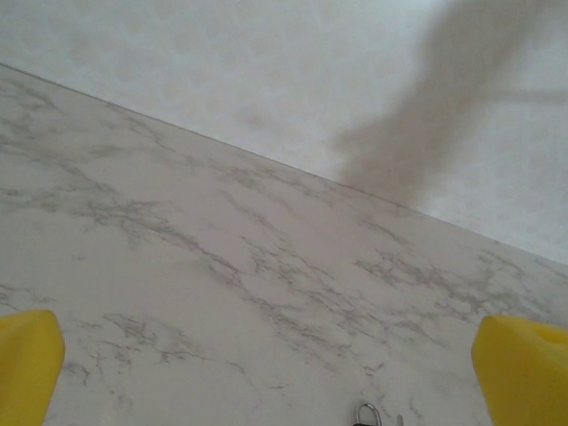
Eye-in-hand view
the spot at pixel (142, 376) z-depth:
32.7 cm.
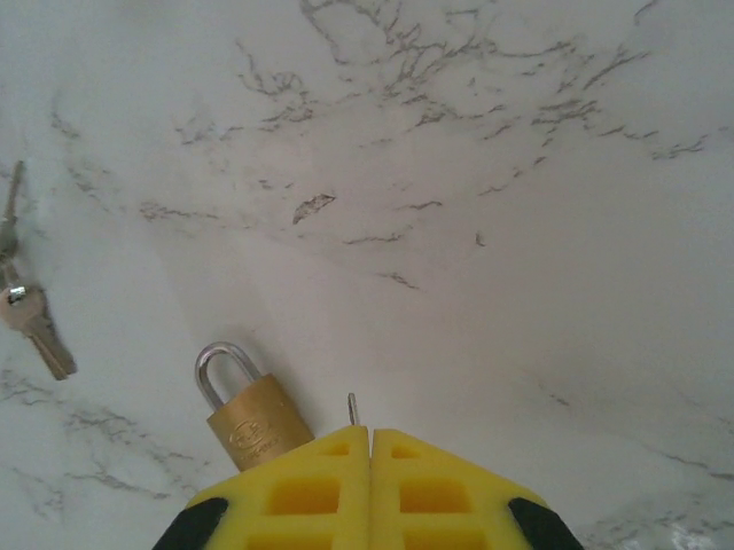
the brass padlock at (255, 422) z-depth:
12.9 cm.
